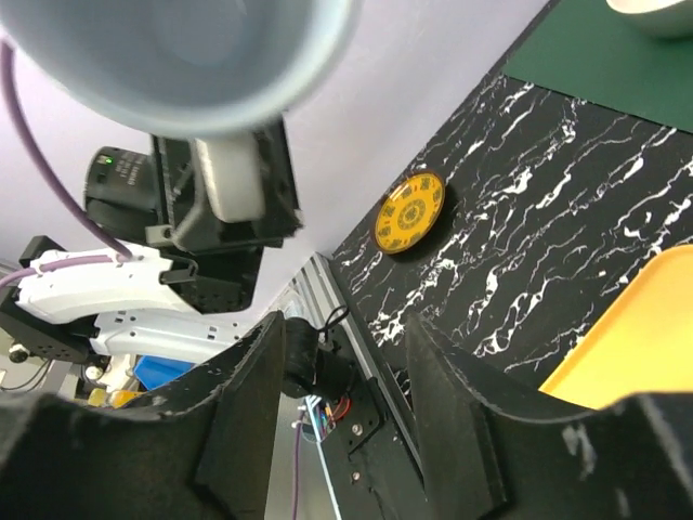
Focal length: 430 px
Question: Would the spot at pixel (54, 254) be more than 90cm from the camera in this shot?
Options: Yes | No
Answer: No

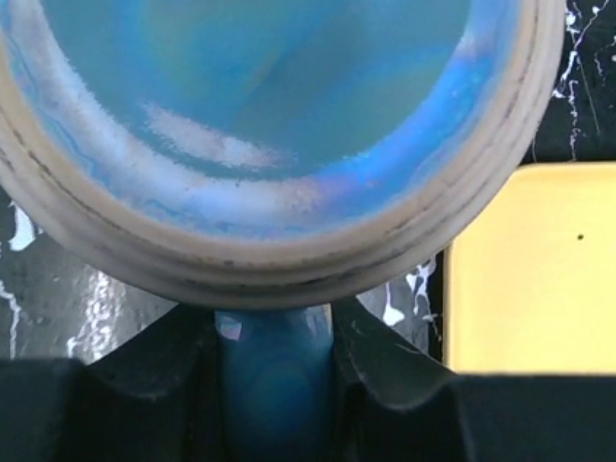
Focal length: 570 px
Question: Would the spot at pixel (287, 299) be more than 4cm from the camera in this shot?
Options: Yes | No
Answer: Yes

